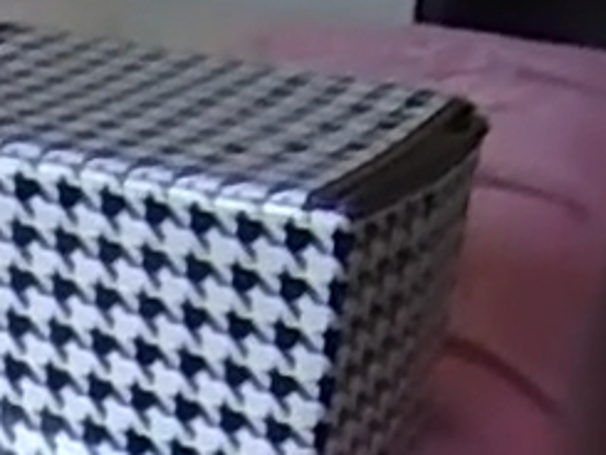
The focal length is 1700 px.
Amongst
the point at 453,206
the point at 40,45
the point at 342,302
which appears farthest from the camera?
the point at 40,45

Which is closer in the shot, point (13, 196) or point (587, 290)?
point (13, 196)

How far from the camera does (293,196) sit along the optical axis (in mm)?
679

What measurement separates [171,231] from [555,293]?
0.566 meters

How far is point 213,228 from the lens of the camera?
681mm

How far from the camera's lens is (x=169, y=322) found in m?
0.701

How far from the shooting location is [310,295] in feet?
2.204

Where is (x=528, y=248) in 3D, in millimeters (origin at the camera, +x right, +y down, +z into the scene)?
(150, 14, 1163)

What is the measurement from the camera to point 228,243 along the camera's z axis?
0.679 meters

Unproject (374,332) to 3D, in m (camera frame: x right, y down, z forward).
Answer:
(0.030, 0.044, 0.722)

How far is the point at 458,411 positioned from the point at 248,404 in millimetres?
231

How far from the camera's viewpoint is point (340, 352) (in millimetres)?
685

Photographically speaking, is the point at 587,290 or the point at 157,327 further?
the point at 587,290

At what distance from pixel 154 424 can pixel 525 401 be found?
0.276 meters

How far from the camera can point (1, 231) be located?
2.368 feet

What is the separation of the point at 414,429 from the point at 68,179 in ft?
0.810

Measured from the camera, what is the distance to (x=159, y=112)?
2.544ft

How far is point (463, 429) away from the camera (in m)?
0.886

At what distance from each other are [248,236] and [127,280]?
60mm

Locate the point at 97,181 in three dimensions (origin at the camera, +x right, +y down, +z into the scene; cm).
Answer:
(-8.5, -1.9, 70.5)

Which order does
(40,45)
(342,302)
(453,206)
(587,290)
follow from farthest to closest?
(587,290) → (40,45) → (453,206) → (342,302)

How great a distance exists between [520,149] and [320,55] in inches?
13.40

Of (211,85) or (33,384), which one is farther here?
(211,85)
